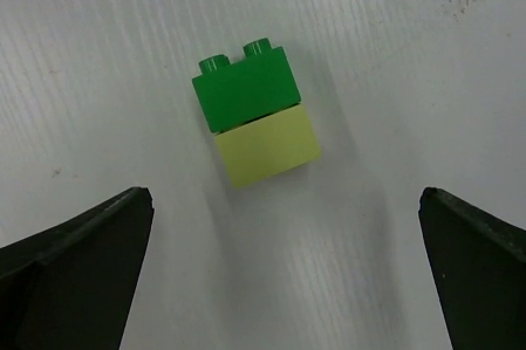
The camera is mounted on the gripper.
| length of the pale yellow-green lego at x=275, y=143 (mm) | 31 |
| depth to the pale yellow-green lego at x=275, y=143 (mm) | 152 |
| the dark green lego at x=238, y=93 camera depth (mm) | 149 |
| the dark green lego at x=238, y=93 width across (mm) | 19 |
